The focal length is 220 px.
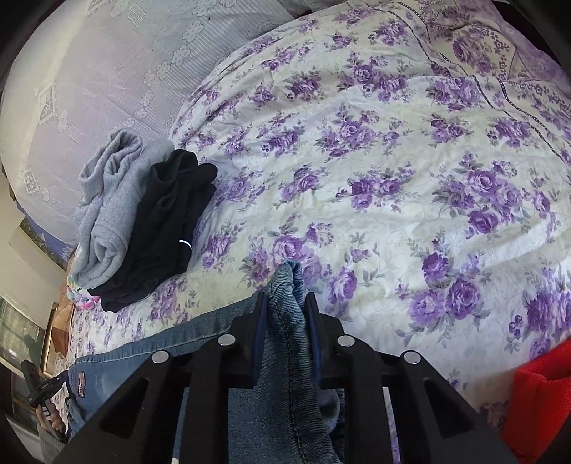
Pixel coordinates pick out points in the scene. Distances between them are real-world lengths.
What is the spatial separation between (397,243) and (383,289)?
31mm

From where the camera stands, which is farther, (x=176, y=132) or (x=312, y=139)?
(x=176, y=132)

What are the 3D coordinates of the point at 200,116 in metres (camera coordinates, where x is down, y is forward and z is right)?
(-0.246, 0.350, -0.168)

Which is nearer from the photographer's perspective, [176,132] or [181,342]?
[181,342]

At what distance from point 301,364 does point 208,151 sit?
0.40m

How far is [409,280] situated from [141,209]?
0.25 m

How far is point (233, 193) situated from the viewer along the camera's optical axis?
26.8cm

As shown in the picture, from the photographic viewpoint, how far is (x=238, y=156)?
31.4 centimetres

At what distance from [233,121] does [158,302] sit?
31.3 centimetres

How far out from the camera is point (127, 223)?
188mm

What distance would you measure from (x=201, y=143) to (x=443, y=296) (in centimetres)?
44.8

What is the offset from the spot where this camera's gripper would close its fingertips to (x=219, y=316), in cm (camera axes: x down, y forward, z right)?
(2.0, 2.9, -5.4)

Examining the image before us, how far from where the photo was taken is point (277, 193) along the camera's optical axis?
0.22 m

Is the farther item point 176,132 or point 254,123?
point 176,132

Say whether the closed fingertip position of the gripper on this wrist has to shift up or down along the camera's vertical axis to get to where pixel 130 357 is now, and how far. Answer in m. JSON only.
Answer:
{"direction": "down", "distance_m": 0.107}

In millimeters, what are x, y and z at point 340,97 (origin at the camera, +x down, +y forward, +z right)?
(-184, 227, 67)

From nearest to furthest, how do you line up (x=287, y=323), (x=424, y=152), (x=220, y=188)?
1. (x=287, y=323)
2. (x=424, y=152)
3. (x=220, y=188)

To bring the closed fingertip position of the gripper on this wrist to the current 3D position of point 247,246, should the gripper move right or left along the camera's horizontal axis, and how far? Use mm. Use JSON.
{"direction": "left", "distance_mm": 37}

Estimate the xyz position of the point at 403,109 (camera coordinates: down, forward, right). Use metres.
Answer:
(-0.151, 0.188, 0.132)

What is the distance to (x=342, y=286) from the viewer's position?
0.429 feet

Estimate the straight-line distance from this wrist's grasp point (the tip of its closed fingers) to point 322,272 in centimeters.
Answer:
3.2

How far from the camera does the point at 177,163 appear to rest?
236 millimetres

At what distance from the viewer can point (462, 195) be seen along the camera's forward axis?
0.11 meters

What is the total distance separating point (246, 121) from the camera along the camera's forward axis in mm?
330

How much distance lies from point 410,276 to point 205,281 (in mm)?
178

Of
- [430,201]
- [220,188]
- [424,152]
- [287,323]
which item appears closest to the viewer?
[287,323]

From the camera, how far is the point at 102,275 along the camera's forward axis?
0.23 metres
